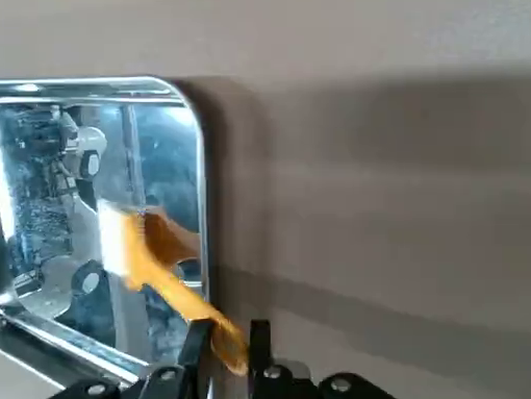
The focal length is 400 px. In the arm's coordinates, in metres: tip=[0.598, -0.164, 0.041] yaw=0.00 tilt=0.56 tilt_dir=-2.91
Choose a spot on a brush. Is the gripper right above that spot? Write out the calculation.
Brush: pixel (142, 246)
Where the gripper would land: (233, 336)
Gap right in the image ≈ -0.069 m
Gap up in the image ≈ 0.017 m
Image right, in the arm's axes = (cos(yaw), sin(yaw)) = (cos(0.00), sin(0.00)) = (1.000, 0.000)
Image up, in the arm's axes = (-sin(yaw), cos(yaw)) = (0.000, 1.000)
Move = gap right × image right + gap up × image up = -0.069 × (1.000, 0.000) + 0.017 × (0.000, 1.000) = (-0.069, 0.017) m
Goal = tip + move = (0.598, -0.164) + (-0.069, 0.017) = (0.529, -0.147) m
Distance to move = √((-0.069)² + 0.017²) = 0.071 m
Lined up (within 0.02 m)? 0.071 ≥ 0.02, so no
